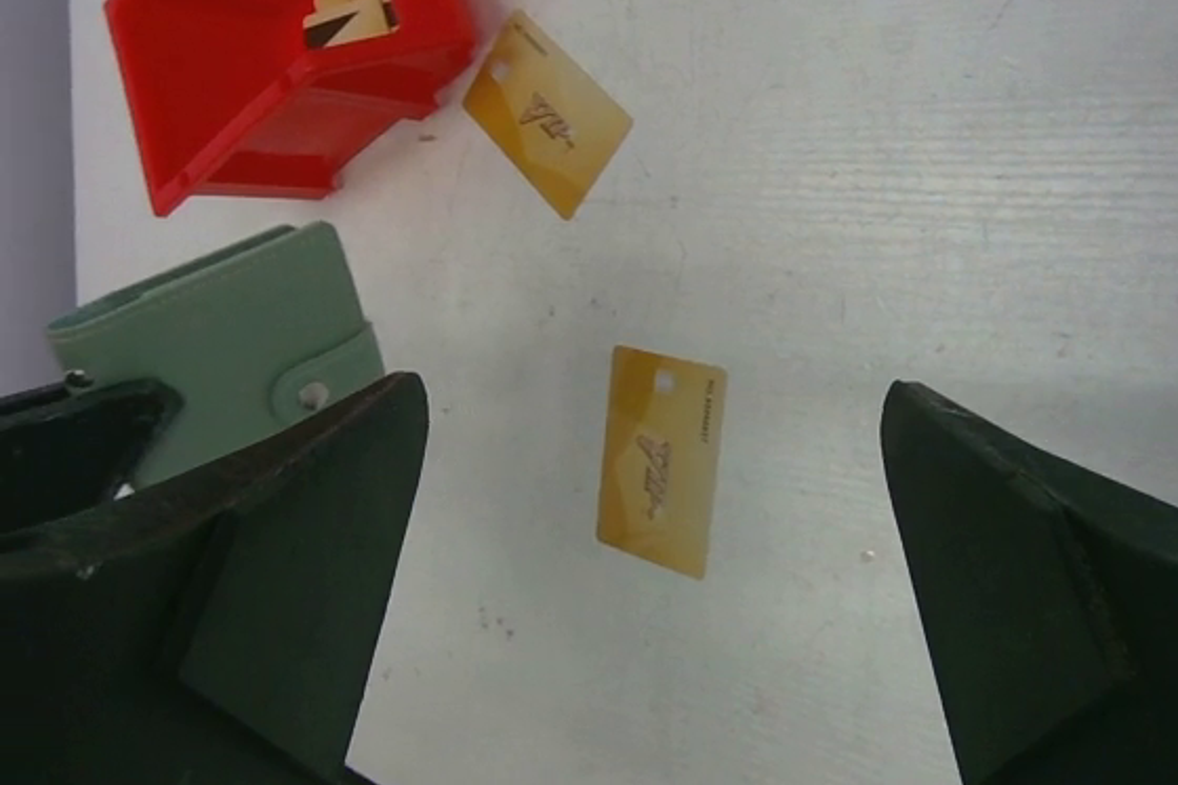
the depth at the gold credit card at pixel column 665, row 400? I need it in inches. 13.0 in
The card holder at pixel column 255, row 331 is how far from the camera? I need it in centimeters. 25.1 cm
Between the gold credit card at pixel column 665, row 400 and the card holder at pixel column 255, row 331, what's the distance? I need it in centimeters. 15.1 cm
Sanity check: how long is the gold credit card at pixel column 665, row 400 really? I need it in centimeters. 8.5 cm
